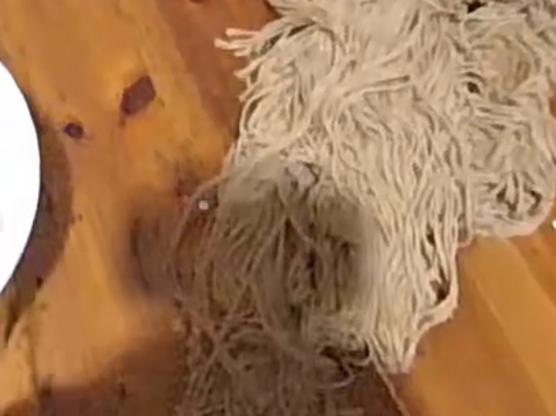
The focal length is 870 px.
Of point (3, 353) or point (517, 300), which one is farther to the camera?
point (517, 300)

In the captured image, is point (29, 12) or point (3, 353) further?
point (29, 12)

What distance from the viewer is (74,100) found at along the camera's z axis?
1.548 ft

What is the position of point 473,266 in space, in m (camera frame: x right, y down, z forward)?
(0.096, 0.029, 0.463)

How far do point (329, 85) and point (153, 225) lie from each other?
0.384 ft

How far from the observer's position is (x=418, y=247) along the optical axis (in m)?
0.45

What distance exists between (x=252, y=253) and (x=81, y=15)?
0.19m

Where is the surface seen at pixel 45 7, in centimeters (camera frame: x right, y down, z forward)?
(-13.9, -12.0, 49.9)

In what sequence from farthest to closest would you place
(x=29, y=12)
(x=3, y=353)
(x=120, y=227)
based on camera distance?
(x=29, y=12) → (x=120, y=227) → (x=3, y=353)

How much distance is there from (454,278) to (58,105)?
22.6cm

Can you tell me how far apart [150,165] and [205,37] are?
0.09 meters

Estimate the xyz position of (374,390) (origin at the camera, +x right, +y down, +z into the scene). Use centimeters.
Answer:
(4.3, 8.4, 42.1)

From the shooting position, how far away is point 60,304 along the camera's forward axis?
0.42 m

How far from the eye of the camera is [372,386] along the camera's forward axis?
42.1 centimetres

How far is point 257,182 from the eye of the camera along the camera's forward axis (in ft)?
1.41

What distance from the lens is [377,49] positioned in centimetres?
46.5

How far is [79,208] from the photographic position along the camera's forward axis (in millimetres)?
443

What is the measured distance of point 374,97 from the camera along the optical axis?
45.3 centimetres

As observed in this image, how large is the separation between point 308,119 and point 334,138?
0.02 metres

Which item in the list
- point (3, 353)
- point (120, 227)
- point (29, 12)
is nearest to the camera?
point (3, 353)

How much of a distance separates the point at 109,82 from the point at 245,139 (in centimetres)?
9.5

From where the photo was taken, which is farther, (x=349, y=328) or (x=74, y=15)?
(x=74, y=15)

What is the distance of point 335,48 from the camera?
0.47 meters
